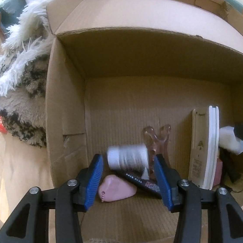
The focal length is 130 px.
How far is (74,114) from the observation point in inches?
5.37

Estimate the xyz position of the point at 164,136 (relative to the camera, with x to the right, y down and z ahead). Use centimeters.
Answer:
(6.2, 2.2, 18.2)

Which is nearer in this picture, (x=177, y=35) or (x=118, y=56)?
(x=177, y=35)

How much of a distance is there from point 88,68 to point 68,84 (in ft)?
0.137

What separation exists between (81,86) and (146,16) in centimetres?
11.5

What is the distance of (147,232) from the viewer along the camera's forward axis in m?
0.092

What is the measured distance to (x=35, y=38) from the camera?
0.132 metres

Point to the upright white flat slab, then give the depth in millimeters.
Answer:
[212,145], 142 millimeters

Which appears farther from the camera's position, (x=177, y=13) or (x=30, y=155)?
(x=30, y=155)

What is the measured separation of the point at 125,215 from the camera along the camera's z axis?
0.124 meters

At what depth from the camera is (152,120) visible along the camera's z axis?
7.23 inches

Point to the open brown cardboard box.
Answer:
(173, 78)

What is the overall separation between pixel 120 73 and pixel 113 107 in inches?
1.90

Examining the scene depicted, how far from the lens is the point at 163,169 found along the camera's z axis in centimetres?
9.0

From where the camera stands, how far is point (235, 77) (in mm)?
153

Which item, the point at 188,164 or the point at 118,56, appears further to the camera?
the point at 188,164

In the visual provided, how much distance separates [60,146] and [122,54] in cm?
10.2

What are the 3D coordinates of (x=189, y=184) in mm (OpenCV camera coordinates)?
(42, 40, 70)

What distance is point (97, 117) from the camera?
0.182m
